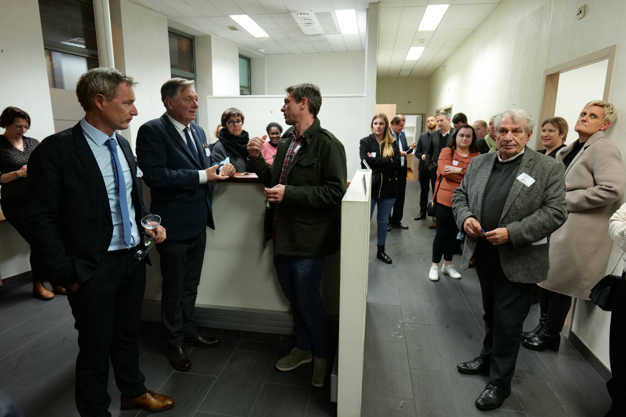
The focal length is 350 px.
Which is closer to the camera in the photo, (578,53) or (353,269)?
(353,269)

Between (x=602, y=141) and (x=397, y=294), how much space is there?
1.80 meters

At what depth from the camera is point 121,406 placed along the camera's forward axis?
1751mm

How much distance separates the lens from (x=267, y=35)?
7750 mm

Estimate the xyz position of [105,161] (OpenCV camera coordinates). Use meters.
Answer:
(-0.86, -0.20, 1.46)

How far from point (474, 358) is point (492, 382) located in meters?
0.38

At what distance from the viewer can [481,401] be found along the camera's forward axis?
1.78m

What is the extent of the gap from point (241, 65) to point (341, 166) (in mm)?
8848

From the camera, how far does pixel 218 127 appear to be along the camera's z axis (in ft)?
14.3

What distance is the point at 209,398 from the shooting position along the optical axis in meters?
1.84

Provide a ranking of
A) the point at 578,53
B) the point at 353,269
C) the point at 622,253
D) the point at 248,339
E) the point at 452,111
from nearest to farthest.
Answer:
the point at 353,269 → the point at 622,253 → the point at 248,339 → the point at 578,53 → the point at 452,111

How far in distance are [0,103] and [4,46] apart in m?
0.55

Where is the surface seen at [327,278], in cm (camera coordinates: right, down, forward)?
(9, 44, 220)

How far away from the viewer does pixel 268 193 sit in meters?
1.66

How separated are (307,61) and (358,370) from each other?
9420 millimetres

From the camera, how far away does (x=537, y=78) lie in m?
3.92

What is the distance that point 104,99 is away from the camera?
1404 mm

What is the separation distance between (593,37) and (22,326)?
15.6 feet

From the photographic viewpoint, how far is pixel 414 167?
11484 mm

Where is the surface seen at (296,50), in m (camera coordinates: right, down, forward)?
(-0.42, -4.16, 9.25)

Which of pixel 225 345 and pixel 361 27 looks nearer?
pixel 225 345

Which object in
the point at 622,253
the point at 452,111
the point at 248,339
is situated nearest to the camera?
the point at 622,253
